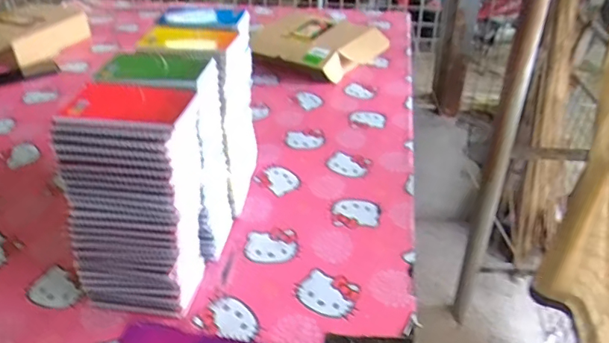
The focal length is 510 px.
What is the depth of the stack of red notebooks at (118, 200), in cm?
62.3
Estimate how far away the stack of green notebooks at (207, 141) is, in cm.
70.3
